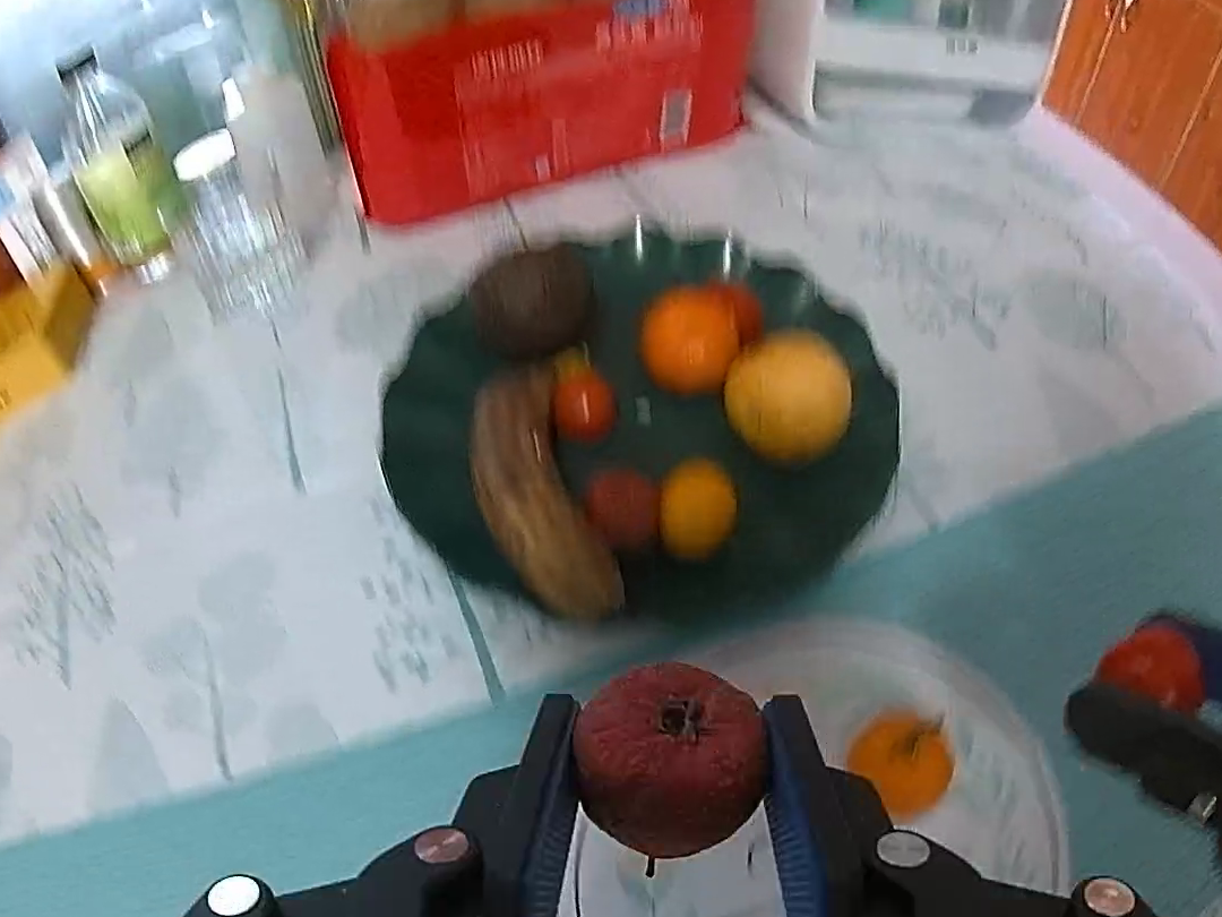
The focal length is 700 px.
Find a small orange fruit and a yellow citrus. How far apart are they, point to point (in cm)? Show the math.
Small orange fruit: pixel (696, 508), depth ≈ 27.6 cm
Yellow citrus: pixel (786, 399), depth ≈ 28.4 cm
Difference in the image plane ≈ 6.1 cm
Depth difference = 28.4 - 27.6 = 0.8 cm
Distance = √(difference in the image plane² + depth difference²) = √(6.1² + 0.8²) = 6.2 cm
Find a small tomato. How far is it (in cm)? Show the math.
Location: (583, 404)
Edges: (584, 370), (584, 442)
Span in pixels = 442 - 370 = 72 px
True span ≈ 3.2 cm
Distance from the camera = focal length · true span / span in pixels = 700 · 3.2 / 72 = 31.1 cm
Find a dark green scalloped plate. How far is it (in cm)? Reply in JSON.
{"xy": [846, 500], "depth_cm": 29.5}
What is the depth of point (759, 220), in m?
0.42
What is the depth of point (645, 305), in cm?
36.3
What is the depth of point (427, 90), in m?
0.32
